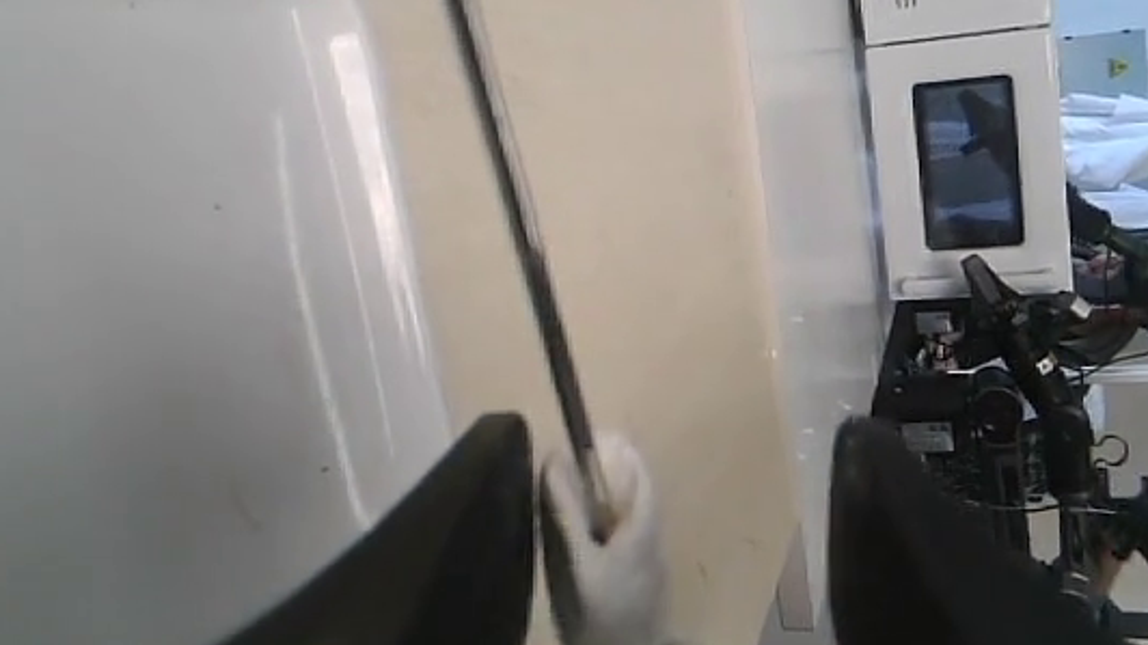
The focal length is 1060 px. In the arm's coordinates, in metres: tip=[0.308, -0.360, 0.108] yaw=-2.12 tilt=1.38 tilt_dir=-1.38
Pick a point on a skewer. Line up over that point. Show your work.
Skewer: pixel (484, 102)
Spot straight below the gripper: left of the image
Gap right in the image ≈ 0.162 m
Gap up in the image ≈ 0.139 m
Image right, in the arm's axes = (cos(yaw), sin(yaw)) = (cos(-2.12), sin(-2.12)) = (-0.522, -0.853)
Image up, in the arm's axes = (-sin(yaw), cos(yaw)) = (0.853, -0.522)
Move = gap right × image right + gap up × image up = 0.162 × (-0.522, -0.853) + 0.139 × (0.853, -0.522) = (0.034, -0.211) m
Target = tip + move = (0.308, -0.360) + (0.034, -0.211) = (0.342, -0.571) m
Distance to move = √(0.034² + (-0.211)²) = 0.214 m
Lined up to begin with (within 0.02 m)? 0.214 ≥ 0.02, so no
